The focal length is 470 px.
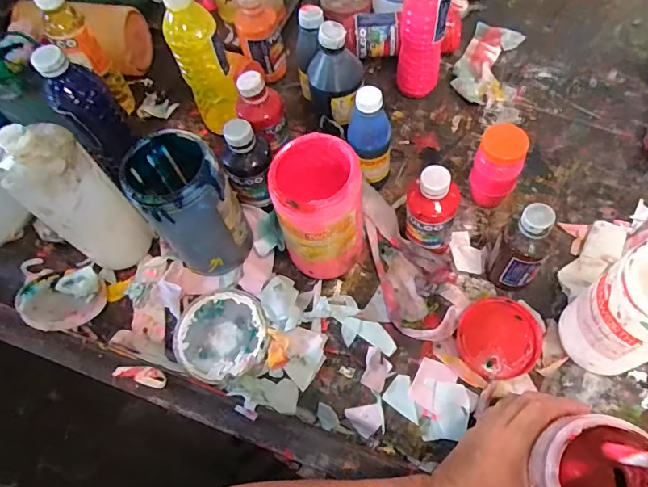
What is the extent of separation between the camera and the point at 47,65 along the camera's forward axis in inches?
20.47

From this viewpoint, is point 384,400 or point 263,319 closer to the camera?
point 384,400

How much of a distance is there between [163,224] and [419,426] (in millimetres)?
358

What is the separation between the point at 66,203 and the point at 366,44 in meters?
0.479

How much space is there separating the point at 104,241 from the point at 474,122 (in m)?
0.533

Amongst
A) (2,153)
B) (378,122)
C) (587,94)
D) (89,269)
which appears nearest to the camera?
(2,153)

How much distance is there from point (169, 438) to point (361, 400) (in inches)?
49.42

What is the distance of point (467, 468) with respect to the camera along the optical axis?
0.384 m

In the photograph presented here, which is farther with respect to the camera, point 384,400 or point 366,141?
point 366,141

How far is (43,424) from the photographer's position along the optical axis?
61.17 inches

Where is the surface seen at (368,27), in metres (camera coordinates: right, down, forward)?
(0.071, -0.325, 0.725)

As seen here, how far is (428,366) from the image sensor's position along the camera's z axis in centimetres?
52.4

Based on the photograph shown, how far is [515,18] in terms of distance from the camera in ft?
2.579

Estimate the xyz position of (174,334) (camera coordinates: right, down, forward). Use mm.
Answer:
(-180, 113, 582)

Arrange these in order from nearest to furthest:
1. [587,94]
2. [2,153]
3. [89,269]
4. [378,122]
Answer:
[2,153] < [378,122] < [89,269] < [587,94]

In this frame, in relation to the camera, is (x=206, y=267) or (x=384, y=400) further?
(x=206, y=267)

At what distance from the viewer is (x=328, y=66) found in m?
0.585

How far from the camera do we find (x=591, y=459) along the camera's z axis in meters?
0.349

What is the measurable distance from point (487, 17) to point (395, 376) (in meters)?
0.629

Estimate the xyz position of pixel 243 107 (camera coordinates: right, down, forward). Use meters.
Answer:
(-0.099, -0.169, 0.613)

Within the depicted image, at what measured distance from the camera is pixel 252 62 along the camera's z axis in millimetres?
708

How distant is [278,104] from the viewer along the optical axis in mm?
622

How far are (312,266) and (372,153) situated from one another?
0.528 feet
